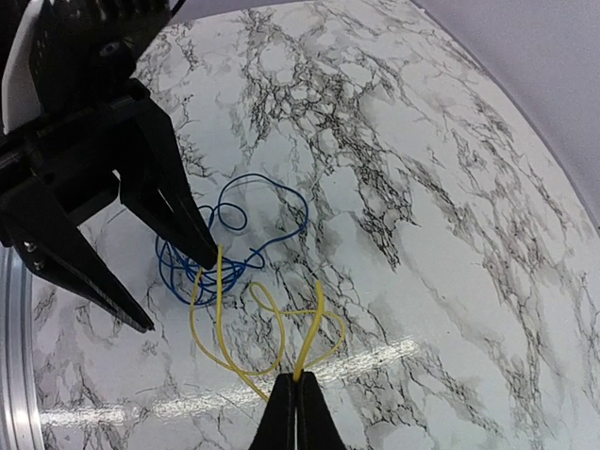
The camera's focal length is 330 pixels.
Assess if the spot at pixel <217, 72> is at a larger distance from the camera than the spot at pixel <77, 429>. Yes or no?
yes
Assess if the spot at pixel <258, 420> is at a larger distance from the camera than the spot at pixel <569, 251>. Yes or no?
no
Assess if the spot at pixel <309, 380> is at a larger distance from the camera than the spot at pixel <404, 216>. Yes or no?
no
Is the spot at pixel <19, 169> less than 2 inches out from the lens? Yes or no?
no
